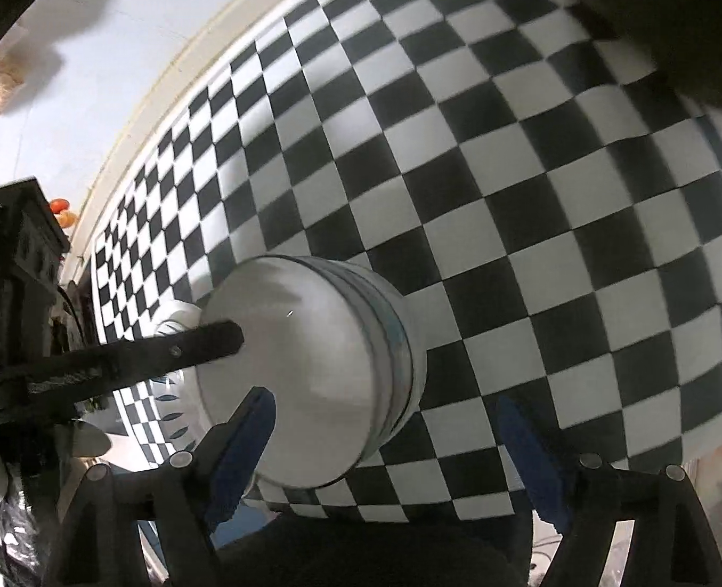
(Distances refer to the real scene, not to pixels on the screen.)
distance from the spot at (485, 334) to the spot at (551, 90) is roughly 165 mm
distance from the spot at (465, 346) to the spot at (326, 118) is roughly 201 mm
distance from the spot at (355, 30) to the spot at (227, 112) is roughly 162 mm
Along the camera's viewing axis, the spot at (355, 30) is 221 mm out.
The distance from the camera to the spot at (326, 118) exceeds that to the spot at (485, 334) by 49 mm.
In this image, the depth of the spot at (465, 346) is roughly 193 mm.
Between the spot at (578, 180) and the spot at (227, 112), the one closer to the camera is the spot at (578, 180).
